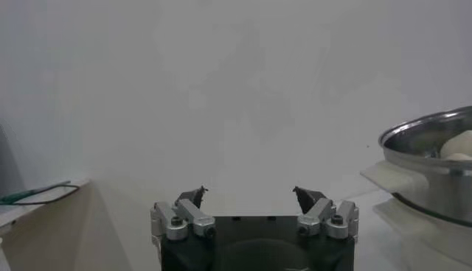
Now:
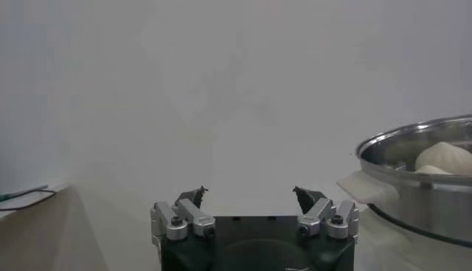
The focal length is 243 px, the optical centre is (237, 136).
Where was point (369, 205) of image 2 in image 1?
[394, 194]
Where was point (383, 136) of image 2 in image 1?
[407, 125]
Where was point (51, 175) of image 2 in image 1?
[73, 170]
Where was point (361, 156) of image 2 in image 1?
[385, 145]
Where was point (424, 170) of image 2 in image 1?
[453, 157]
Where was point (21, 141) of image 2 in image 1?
[45, 138]
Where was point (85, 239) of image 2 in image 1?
[107, 232]
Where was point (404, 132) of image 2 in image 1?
[429, 121]
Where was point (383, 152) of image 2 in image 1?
[408, 141]
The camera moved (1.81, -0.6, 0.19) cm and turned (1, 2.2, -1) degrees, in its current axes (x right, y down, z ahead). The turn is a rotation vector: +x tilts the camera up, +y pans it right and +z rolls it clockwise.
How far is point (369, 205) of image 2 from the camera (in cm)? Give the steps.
Match in image 1: (394, 194)
Lens distortion: small
Without the rotation = (394, 194) rotated by (-1, -2.2, 1) degrees = (381, 200)
Disparity in x = 381 − 369 = 12 px
Pixels from centre = 381 − 237 = 144 px
Depth = (focal length × move right − pixels from centre × move ahead) ÷ disparity = (243 × 1.81 − 144 × 0.19) ÷ 12 = (439.83 − 27.36) ÷ 12 = 412.47 ÷ 12 = 34.4 cm
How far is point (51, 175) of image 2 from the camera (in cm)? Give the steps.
Match in image 1: (73, 170)
Lens distortion: small
Without the rotation = (73, 170) rotated by (-1, -2.2, 1) degrees = (58, 172)
Disparity in x = 58 − 51 = 7 px, too small to triangulate
Depth by eye ≈ 64.0 cm
